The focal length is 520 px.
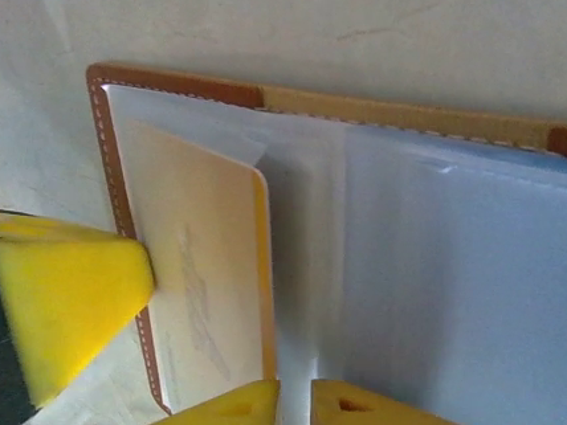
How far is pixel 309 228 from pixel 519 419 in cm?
4.4

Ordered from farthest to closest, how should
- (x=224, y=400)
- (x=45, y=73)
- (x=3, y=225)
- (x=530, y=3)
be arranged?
(x=45, y=73)
(x=3, y=225)
(x=224, y=400)
(x=530, y=3)

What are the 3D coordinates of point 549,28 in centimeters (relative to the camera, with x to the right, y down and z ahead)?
(3.1, -2.2, 6.0)

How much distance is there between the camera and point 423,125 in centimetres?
7.3

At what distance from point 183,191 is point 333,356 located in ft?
0.148

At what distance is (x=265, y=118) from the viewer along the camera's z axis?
89mm

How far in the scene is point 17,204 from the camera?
186 millimetres

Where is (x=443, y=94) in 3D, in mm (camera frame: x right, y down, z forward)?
(22, -16, 71)

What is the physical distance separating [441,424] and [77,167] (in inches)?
4.63

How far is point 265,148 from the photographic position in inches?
3.58

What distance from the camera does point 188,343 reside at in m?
0.132

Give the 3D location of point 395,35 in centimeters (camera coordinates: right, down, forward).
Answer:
(1.6, -2.5, 7.3)

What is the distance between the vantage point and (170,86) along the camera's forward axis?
10.4cm

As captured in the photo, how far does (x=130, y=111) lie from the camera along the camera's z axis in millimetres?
116

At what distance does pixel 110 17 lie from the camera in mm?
113

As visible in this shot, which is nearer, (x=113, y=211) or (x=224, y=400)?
(x=224, y=400)

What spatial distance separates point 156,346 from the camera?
149 mm

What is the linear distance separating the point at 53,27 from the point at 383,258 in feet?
0.333

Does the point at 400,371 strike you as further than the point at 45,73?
No

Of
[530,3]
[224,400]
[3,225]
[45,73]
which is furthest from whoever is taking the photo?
[45,73]

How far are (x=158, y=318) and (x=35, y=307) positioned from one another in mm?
44

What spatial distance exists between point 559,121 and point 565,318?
0.026 metres
